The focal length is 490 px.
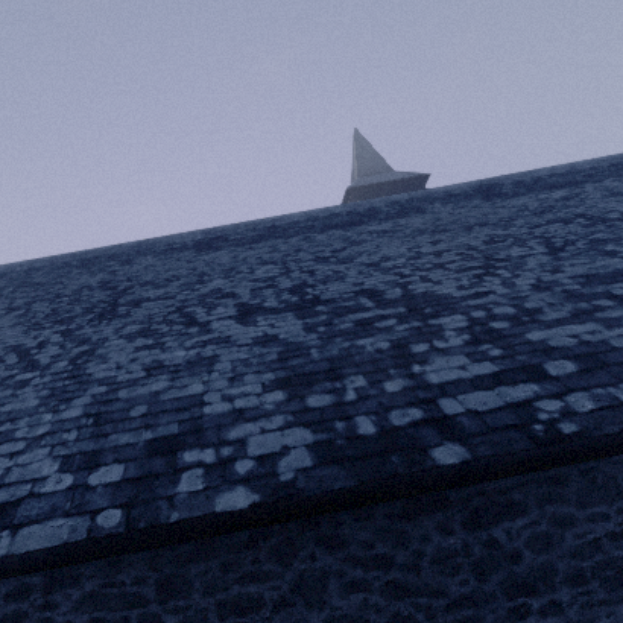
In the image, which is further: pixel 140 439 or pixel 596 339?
pixel 596 339

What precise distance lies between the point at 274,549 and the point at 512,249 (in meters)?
7.10

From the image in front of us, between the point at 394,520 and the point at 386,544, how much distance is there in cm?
22

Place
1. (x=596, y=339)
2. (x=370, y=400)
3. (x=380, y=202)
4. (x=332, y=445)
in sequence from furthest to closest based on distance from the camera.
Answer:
(x=380, y=202) → (x=596, y=339) → (x=370, y=400) → (x=332, y=445)

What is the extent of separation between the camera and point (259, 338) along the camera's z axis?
22.8ft

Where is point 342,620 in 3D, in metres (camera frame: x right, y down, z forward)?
(0.25, 2.69, 4.21)

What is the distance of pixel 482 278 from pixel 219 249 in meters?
5.82

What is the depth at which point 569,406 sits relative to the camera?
5.15 metres

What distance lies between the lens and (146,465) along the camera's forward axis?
4.82 m

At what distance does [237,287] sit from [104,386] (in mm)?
3355

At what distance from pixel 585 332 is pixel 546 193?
7.06 metres

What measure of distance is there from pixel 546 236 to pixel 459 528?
6901 mm

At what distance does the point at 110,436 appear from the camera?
526 centimetres

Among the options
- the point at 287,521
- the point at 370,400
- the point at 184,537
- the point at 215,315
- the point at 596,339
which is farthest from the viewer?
the point at 215,315

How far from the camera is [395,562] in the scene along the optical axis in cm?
439

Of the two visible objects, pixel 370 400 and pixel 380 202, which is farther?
pixel 380 202

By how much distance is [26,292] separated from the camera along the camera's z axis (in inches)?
387

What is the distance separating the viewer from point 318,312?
7.59 meters

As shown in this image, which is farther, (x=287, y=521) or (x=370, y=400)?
(x=370, y=400)

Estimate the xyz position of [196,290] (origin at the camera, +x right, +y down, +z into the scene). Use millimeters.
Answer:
(-2179, -373, 8925)

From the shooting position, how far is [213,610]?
4.13m

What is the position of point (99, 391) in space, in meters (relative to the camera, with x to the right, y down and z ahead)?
(-2.79, 1.05, 6.08)

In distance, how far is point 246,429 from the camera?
5.20 meters
